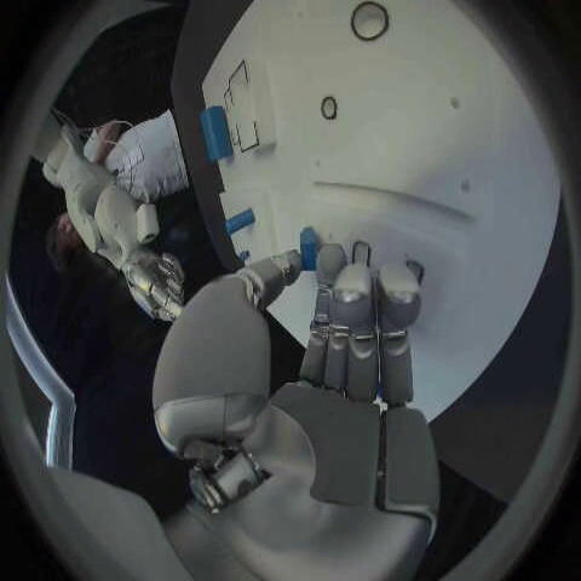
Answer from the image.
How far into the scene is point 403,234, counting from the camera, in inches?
3.2 in.
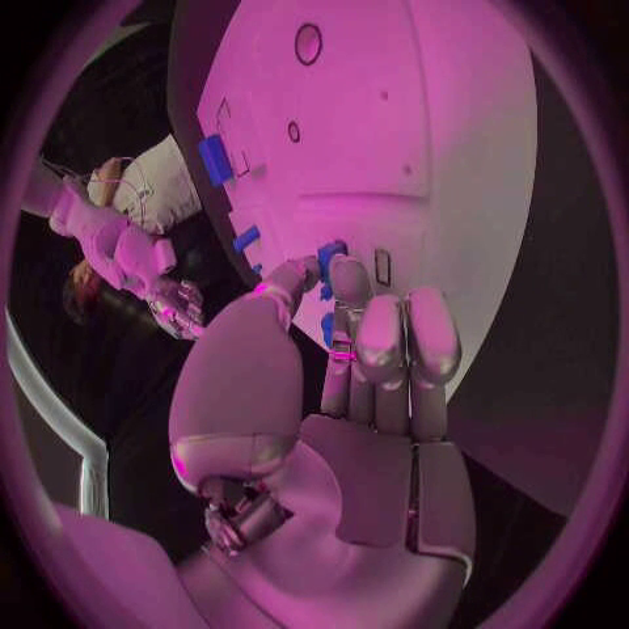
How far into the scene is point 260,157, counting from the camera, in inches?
5.7 in.
